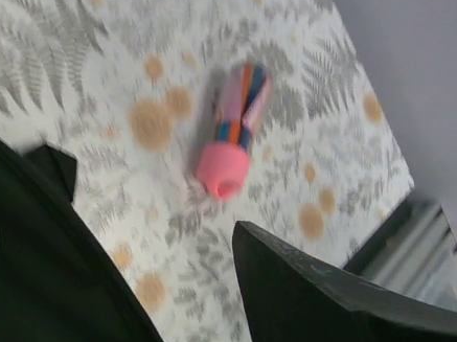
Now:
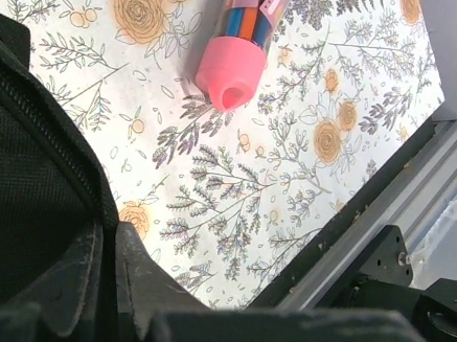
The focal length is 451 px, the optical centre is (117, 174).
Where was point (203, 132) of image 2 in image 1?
[204, 216]
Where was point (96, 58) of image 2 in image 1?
[119, 161]
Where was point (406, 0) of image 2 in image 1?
[368, 105]
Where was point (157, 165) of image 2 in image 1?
[168, 243]
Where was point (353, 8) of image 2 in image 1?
[323, 114]
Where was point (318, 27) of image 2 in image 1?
[294, 130]
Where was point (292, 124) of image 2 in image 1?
[278, 209]
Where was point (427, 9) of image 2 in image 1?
[387, 111]
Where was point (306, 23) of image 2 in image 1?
[284, 127]
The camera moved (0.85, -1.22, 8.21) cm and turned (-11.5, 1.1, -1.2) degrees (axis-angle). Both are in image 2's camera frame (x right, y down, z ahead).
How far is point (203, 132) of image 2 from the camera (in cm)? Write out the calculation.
Match in image 1: (204, 216)
Lens distortion: small
Without the rotation = (204, 216) rotated by (11.5, -1.1, 1.2) degrees = (195, 127)
Disparity in x = 195 - 203 = -8 px, too small to triangulate
Estimated depth ≈ 32.7 cm
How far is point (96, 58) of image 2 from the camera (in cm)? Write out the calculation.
Match in image 1: (119, 161)
Lens distortion: small
Without the rotation = (119, 161) rotated by (11.5, -1.1, 1.2) degrees = (111, 69)
Disparity in x = 111 - 96 = 15 px
Pixels from centre = 111 - 117 = -6 px
Depth = (focal length * move right - pixels from centre * move ahead) / disparity = (451 * 0.85 - (-6) * 8.21) / 15 = (383.35 - (-49.26)) / 15 = 432.61 / 15 = 28.8 cm
